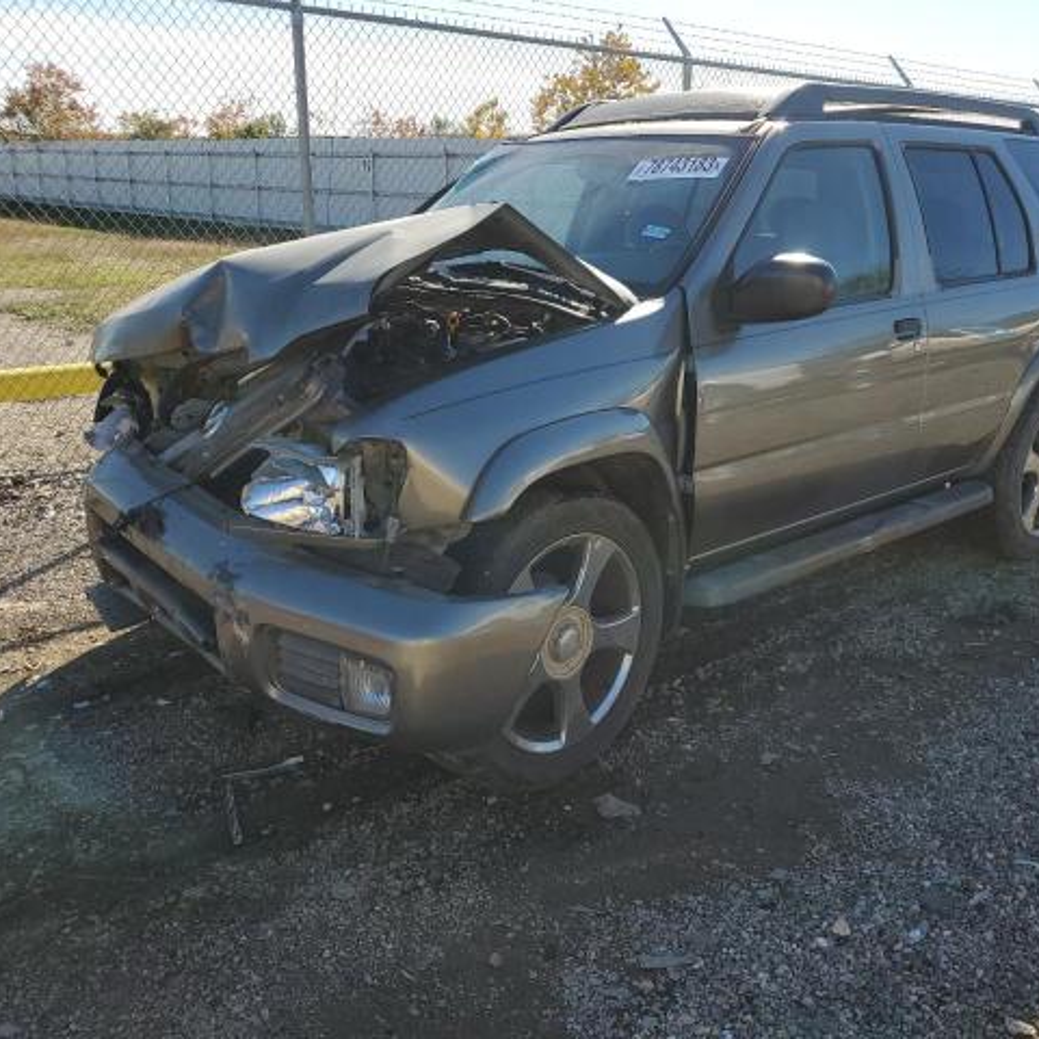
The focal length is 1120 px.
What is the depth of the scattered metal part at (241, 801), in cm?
328.4
